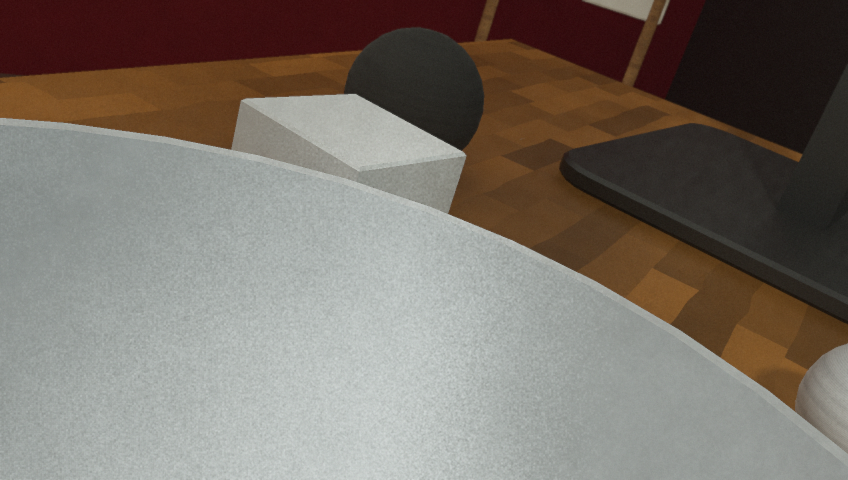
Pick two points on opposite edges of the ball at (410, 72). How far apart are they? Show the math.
True span ≈ 5.1 cm
Edges: (364, 49), (482, 107)
Span in pixels = √((482 − 364)² + (107 − 49)²) = 131 px
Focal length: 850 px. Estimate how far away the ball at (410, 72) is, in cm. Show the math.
Distance from the camera = focal length × true span / span in pixels = 850 × 5.1 / 131 = 33.1 cm
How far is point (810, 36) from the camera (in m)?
3.477
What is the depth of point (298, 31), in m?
2.883
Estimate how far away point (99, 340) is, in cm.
14.6
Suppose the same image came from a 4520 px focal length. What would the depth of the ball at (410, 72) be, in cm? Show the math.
Distance from the camera = focal length × true span / span in pixels = 4520 × 5.1 / 131 = 176.0 cm
